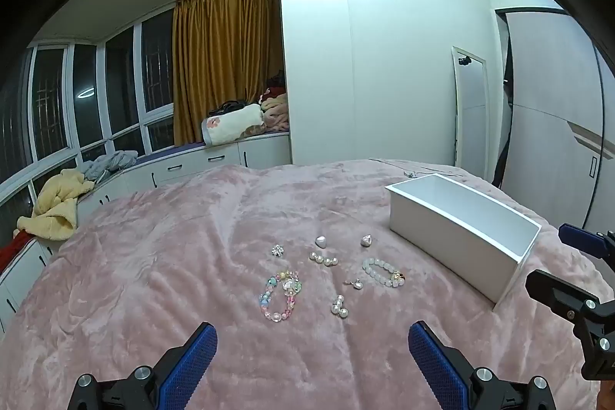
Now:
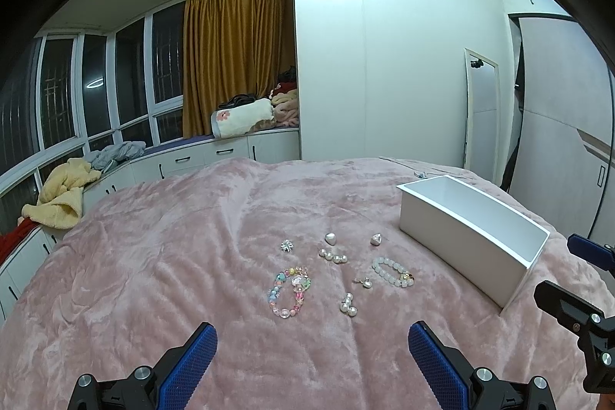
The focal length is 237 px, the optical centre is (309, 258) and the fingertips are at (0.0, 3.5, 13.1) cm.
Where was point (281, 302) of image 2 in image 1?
[273, 307]
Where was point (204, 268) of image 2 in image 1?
[197, 276]
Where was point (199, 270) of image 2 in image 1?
[192, 278]
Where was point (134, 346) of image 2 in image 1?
[130, 355]
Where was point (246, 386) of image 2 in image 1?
[240, 390]
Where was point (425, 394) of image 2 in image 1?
[419, 392]
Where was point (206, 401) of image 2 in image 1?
[202, 406]
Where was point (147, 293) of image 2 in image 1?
[141, 302]
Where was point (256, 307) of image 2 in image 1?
[248, 312]
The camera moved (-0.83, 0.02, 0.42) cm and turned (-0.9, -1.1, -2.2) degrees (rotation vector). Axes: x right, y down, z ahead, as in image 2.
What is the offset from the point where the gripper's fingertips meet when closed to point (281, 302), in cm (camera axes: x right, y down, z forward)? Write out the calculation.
In image 1: (273, 307)
Lens distortion: small
With the camera's turn undone = (273, 307) rotated by (0.9, 1.1, 2.2) degrees = (276, 302)
Disparity in x = 276 - 281 = -5 px, too small to triangulate
Depth ≈ 29.4 cm
Right of the camera ≈ -3.5 cm
Down from the camera ≈ 5.7 cm
Offset = (right, down, depth) - fingertips = (-3.5, 5.7, 29.4) - (0.0, 3.5, 13.1) = (-3.5, 2.2, 16.3) cm
Between the fingers? no
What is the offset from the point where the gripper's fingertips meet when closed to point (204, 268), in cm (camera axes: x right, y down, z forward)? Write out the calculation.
In image 1: (197, 276)
Lens distortion: small
With the camera's turn undone = (197, 276) rotated by (0.9, 1.1, 2.2) degrees = (202, 268)
Disparity in x = 202 - 204 = -2 px, too small to triangulate
Depth ≈ 32.9 cm
Right of the camera ≈ -15.8 cm
Down from the camera ≈ 1.6 cm
Offset = (right, down, depth) - fingertips = (-15.8, 1.6, 32.9) - (0.0, 3.5, 13.1) = (-15.8, -1.9, 19.8) cm
Between the fingers? no
